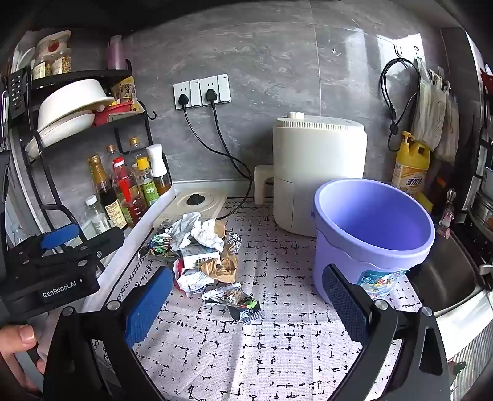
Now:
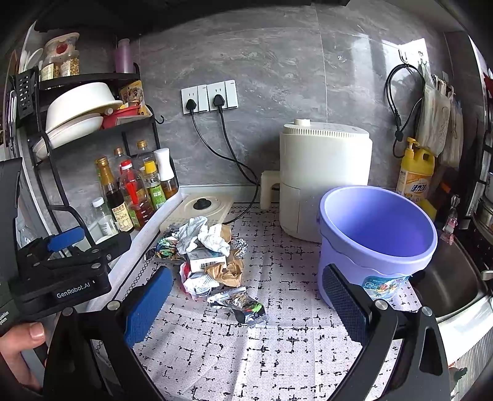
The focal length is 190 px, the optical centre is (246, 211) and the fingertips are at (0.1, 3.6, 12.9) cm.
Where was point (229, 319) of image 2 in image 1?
[225, 316]
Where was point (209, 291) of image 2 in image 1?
[203, 288]
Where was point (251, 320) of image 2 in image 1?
[247, 317]
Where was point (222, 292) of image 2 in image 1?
[217, 288]
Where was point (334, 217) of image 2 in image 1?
[329, 211]
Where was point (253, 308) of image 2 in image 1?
[248, 304]
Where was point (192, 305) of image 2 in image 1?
[187, 302]
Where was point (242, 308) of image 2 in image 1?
[237, 304]
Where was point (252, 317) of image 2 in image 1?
[247, 314]
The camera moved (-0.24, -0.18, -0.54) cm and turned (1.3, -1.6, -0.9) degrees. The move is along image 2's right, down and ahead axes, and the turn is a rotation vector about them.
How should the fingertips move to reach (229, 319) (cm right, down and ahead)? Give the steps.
Match in image 1: (225, 316)
Lens distortion: too large to triangulate
Estimated depth ≈ 28.1 cm
Right of the camera ≈ -2.8 cm
Down from the camera ≈ 18.1 cm
From the fingertips = (right, down, depth) - fingertips = (-2.8, 18.1, 28.1) - (0.1, 3.6, 12.9) = (-2.9, 14.5, 15.2) cm
Would the fingertips close on that exact spot? no
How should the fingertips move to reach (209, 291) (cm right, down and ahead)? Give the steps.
Match in image 1: (203, 288)
Lens distortion: small
Without the rotation = (203, 288) rotated by (-1.3, 1.6, 0.9) degrees = (207, 292)
Parallax in x = 207 - 209 = -2 px, too small to triangulate
Estimated depth ≈ 32.0 cm
Right of the camera ≈ -6.8 cm
Down from the camera ≈ 14.7 cm
From the fingertips = (right, down, depth) - fingertips = (-6.8, 14.7, 32.0) - (0.1, 3.6, 12.9) = (-6.9, 11.1, 19.1) cm
Would the fingertips close on that exact spot? no
